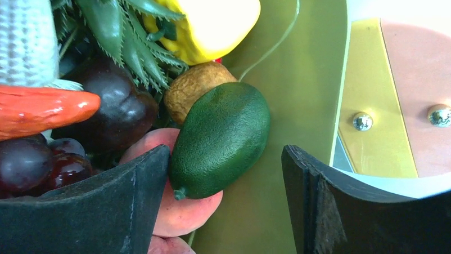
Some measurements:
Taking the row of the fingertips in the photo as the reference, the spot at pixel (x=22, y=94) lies above it.
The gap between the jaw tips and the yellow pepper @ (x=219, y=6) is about 10.5 centimeters.
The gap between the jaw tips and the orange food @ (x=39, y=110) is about 9.1 centimeters.
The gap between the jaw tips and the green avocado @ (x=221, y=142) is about 1.1 centimeters.
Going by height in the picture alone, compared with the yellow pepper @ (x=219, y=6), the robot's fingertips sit lower.
